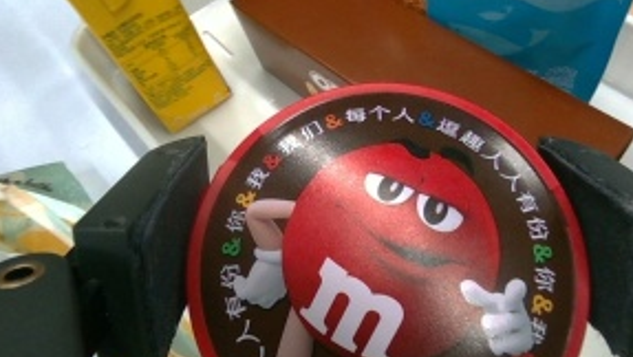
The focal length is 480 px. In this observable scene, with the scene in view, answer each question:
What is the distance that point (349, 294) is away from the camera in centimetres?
7.6

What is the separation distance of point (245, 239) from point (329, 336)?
0.068ft

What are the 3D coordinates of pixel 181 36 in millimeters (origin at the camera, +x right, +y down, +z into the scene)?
(-64, -68, 228)

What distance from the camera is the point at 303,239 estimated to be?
0.080m

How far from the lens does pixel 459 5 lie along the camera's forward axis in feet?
0.634

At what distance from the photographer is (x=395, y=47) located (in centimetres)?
20.1

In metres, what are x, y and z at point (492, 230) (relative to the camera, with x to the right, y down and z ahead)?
(0.029, 0.008, 0.077)

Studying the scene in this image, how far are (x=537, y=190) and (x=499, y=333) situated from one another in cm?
2.4

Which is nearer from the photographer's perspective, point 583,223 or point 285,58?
point 583,223

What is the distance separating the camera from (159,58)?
9.03 inches

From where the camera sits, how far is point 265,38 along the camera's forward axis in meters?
0.238

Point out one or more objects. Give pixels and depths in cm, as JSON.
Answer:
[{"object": "yellow VLT lemon tea carton", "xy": [124, 16], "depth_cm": 20.7}, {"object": "brown box", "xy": [404, 49], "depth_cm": 20.0}]

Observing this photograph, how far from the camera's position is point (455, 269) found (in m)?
0.076

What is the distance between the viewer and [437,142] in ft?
0.268

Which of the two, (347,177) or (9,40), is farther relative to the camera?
(9,40)

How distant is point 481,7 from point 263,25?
101mm

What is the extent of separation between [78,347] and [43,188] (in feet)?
0.715

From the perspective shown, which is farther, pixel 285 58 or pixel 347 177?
pixel 285 58
